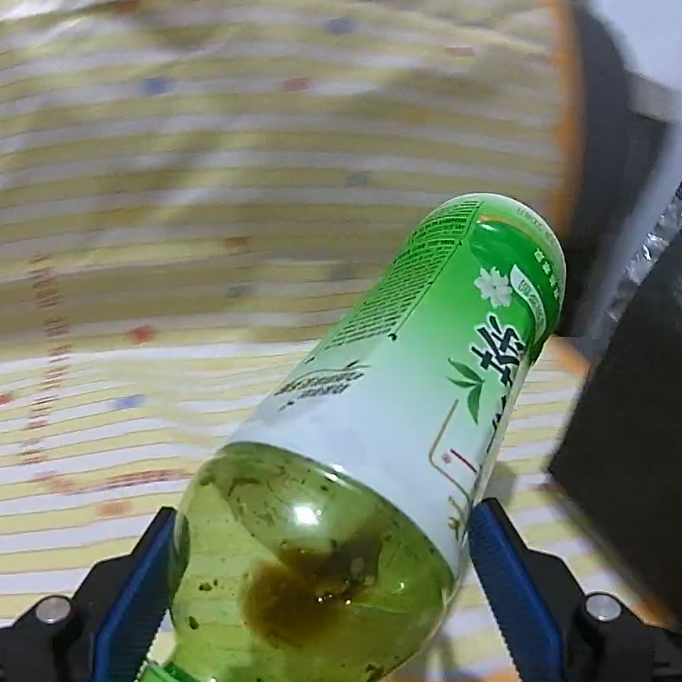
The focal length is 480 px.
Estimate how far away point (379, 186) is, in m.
0.341
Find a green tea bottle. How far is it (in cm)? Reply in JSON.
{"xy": [374, 483], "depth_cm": 8.6}
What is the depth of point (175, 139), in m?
0.291
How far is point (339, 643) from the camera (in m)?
0.082
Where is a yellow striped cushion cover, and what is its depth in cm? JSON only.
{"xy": [204, 178], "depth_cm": 31.0}
